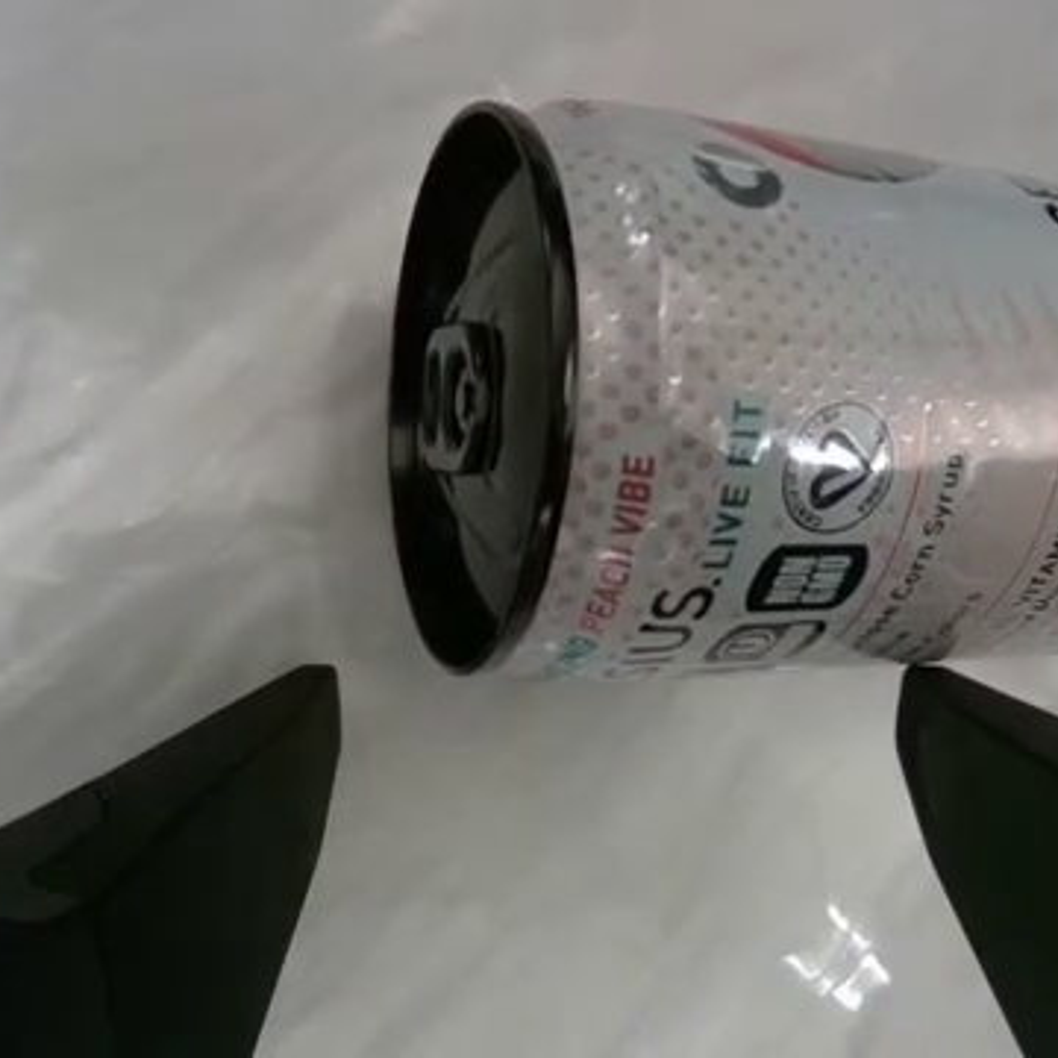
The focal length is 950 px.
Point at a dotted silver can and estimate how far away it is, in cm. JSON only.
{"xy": [903, 442], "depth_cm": 8.5}
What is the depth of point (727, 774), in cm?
13.8
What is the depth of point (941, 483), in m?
0.087
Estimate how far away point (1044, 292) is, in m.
0.092
